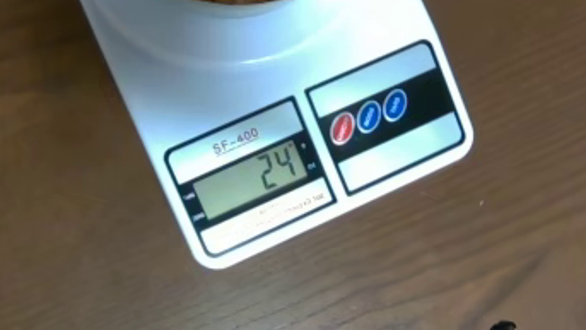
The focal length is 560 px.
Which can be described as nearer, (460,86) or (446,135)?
(446,135)

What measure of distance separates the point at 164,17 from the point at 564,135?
8.71 inches

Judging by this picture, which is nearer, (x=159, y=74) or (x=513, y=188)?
(x=159, y=74)

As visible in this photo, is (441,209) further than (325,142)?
Yes

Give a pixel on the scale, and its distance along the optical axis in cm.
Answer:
(253, 88), 26.0 cm

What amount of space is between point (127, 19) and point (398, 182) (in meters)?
0.147

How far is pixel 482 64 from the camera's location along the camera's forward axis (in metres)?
0.307

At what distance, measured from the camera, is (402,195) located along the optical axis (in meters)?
0.293

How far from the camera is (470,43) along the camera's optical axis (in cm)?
30.7

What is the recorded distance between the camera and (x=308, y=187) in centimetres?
26.7

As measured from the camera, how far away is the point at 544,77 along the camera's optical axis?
313 millimetres

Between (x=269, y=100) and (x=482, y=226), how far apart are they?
0.433 ft

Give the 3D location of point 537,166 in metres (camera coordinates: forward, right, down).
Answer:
(0.308, 0.129, 0.001)

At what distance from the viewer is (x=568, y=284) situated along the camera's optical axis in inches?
12.01

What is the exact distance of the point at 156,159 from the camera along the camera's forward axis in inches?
9.86

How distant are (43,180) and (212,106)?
0.300ft

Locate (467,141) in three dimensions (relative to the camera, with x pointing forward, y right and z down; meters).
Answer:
(0.284, 0.086, -0.012)

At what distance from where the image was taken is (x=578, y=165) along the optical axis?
312 mm
